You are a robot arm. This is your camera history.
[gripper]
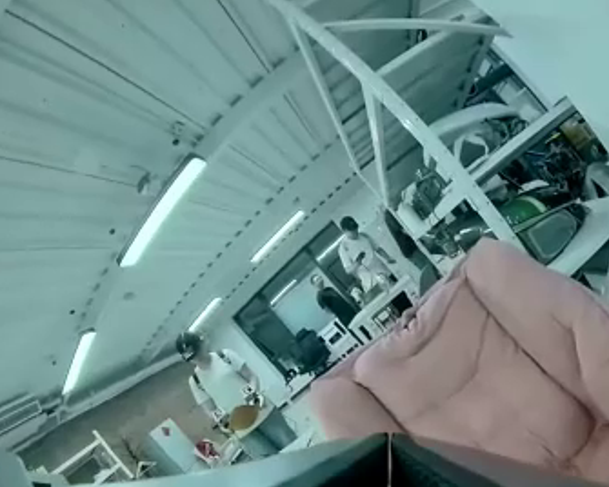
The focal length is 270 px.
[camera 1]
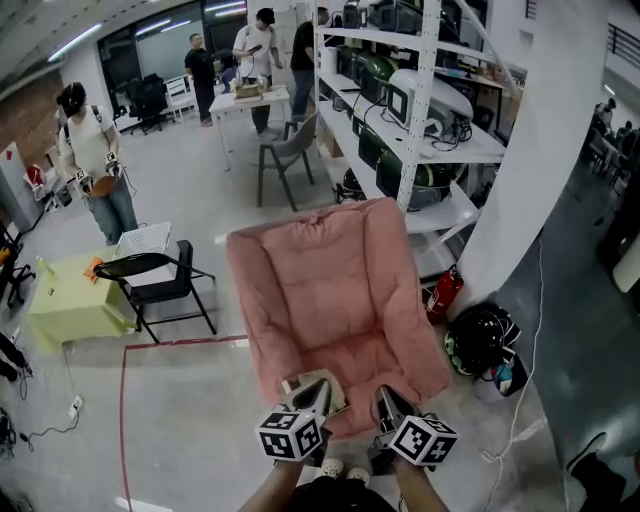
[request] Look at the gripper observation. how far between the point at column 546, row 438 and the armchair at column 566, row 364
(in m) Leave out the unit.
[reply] 0.17
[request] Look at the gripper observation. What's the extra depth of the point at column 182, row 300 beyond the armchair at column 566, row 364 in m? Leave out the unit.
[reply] 4.79
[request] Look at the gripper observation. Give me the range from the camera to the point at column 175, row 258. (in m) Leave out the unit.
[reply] 3.93
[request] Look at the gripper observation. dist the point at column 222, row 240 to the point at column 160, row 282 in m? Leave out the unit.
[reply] 1.12
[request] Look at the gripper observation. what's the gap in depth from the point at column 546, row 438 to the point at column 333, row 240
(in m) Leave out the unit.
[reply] 4.51
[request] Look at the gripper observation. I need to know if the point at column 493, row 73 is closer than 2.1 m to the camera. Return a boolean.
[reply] False
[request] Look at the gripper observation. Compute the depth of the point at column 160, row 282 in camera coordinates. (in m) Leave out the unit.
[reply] 4.10
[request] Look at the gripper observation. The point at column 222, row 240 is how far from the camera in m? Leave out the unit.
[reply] 4.55
